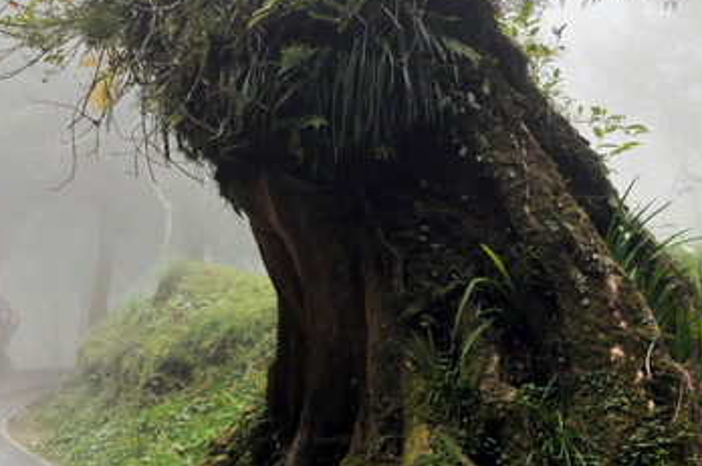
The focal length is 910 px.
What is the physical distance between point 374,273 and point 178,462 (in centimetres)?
528

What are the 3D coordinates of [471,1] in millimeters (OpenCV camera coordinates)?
(702, -1372, 5470)

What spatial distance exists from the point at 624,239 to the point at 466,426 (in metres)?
1.46

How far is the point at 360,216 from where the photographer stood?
18.0 ft

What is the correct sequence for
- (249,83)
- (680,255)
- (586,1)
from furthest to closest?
1. (586,1)
2. (680,255)
3. (249,83)

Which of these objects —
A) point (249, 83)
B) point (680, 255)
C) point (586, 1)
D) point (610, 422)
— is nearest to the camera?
point (610, 422)

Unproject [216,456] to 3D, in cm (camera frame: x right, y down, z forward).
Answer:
(-91, 152, 614)

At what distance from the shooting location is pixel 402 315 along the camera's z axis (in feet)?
16.9

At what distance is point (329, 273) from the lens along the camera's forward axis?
5646 mm

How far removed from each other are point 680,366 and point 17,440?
13532 mm

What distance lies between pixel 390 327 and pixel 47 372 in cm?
3254

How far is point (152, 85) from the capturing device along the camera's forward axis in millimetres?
5447

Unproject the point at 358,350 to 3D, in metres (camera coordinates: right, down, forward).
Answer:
(0.04, 0.72, 5.67)

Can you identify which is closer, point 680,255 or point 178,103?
point 178,103

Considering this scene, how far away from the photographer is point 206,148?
5444mm

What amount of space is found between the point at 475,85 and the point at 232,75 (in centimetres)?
137

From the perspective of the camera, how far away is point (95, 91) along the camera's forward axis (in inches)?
246

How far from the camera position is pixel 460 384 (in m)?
4.73

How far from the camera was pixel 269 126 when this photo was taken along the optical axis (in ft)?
17.0

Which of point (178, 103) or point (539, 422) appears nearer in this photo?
point (539, 422)

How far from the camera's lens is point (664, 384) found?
4281 millimetres

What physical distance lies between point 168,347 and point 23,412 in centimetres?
673

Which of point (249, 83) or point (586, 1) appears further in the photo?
point (586, 1)
